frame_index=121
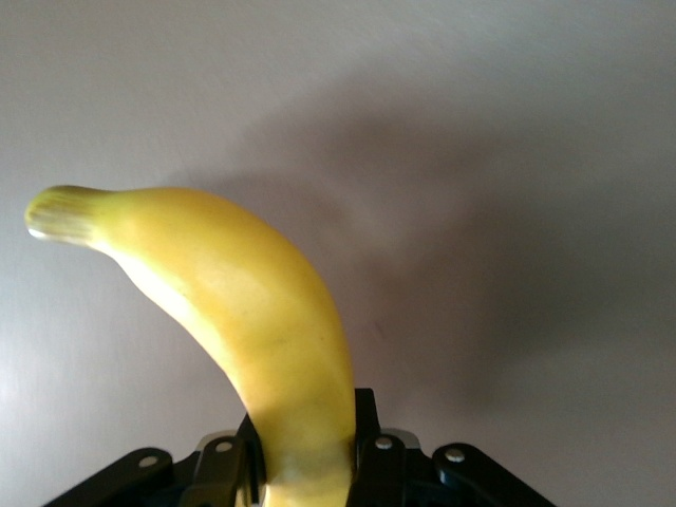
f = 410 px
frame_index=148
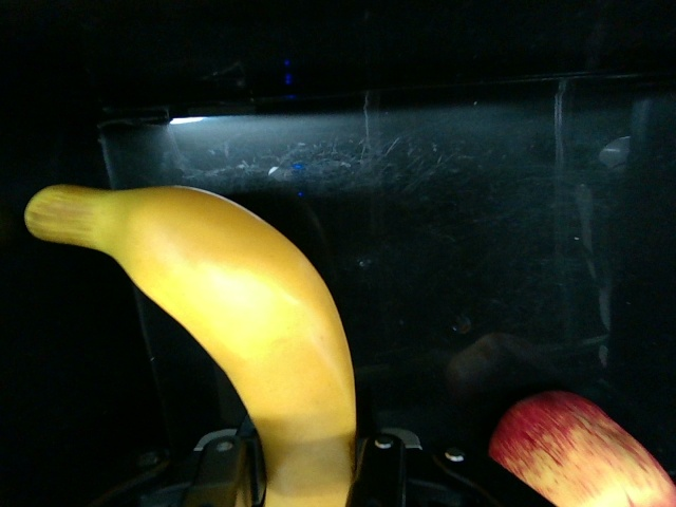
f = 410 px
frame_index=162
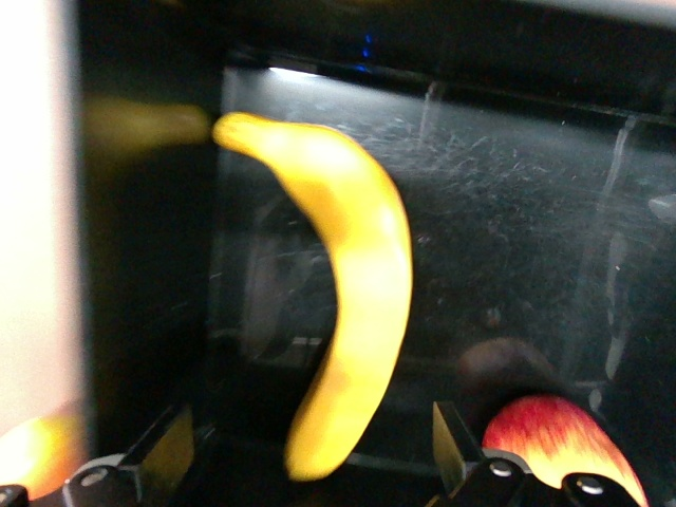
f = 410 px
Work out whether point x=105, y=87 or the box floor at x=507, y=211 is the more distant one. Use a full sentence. Of point x=105, y=87 and the box floor at x=507, y=211, the more remote from the camera is the box floor at x=507, y=211.
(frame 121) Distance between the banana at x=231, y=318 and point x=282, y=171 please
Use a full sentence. Point x=282, y=171 lies at a distance from the banana at x=231, y=318 of about 7.2 cm.
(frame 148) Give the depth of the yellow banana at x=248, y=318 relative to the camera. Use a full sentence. From where the picture was taken, the yellow banana at x=248, y=318 is about 10.3 cm away.
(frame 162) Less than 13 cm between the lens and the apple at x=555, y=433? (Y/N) N.
